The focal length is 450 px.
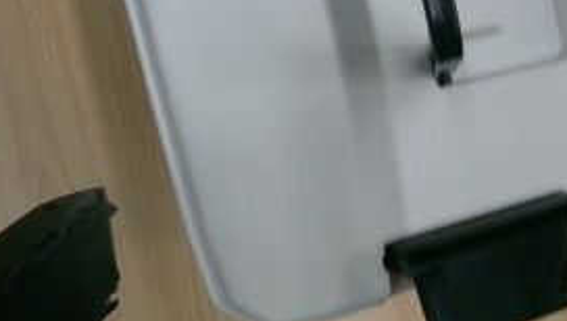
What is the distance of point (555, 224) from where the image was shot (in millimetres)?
139

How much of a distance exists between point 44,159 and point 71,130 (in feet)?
0.07

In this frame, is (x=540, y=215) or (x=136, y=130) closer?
(x=540, y=215)

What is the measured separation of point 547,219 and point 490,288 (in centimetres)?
2.9

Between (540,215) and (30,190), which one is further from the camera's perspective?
(30,190)

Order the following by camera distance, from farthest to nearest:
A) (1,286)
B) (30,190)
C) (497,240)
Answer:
1. (30,190)
2. (497,240)
3. (1,286)

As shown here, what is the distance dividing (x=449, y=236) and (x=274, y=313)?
61mm

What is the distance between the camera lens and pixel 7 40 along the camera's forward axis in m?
0.26

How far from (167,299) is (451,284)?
0.19m

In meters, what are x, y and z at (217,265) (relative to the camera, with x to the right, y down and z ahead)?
(-0.021, 0.033, 0.143)

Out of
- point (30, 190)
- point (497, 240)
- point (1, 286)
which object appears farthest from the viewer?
point (30, 190)

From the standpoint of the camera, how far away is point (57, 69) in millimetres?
260

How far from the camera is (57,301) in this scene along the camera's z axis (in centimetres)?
7.1

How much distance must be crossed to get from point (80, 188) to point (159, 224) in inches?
1.90

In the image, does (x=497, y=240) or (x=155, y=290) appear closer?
(x=497, y=240)

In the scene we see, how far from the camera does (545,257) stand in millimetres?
137

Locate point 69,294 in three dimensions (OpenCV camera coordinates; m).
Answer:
(-0.035, 0.022, 0.074)

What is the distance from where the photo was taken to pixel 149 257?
0.27 meters

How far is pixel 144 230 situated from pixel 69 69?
100mm

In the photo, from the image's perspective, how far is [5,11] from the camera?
256 millimetres

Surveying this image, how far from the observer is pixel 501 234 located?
13.7 cm

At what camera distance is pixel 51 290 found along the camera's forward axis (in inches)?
2.73

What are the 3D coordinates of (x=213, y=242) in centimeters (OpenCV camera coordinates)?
(-2.2, 2.6, 14.3)
